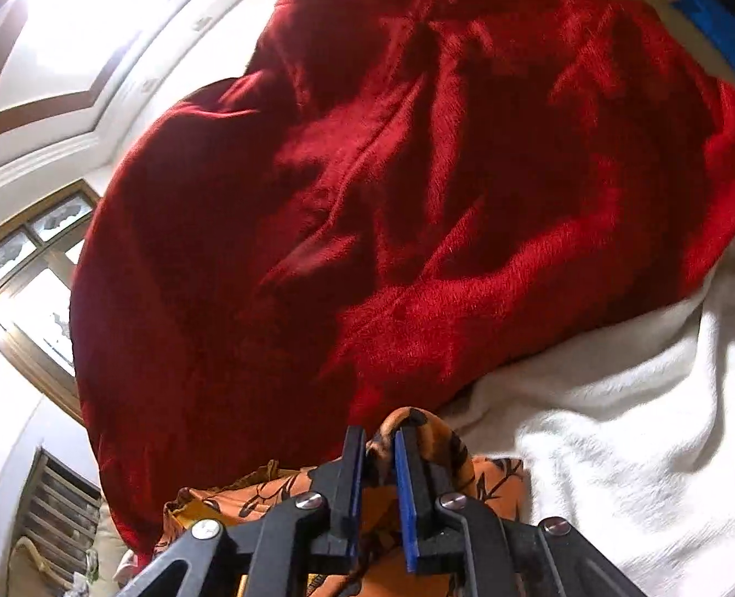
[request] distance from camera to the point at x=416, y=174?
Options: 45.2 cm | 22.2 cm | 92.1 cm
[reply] 22.2 cm
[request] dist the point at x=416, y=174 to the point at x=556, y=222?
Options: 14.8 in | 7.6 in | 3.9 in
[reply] 3.9 in
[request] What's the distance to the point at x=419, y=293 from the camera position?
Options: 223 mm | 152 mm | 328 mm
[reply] 223 mm
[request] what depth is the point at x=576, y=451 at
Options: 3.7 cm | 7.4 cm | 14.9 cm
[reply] 14.9 cm
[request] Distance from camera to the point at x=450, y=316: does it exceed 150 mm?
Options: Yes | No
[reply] Yes
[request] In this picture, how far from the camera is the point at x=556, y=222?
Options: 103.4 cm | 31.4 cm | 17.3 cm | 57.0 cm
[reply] 17.3 cm
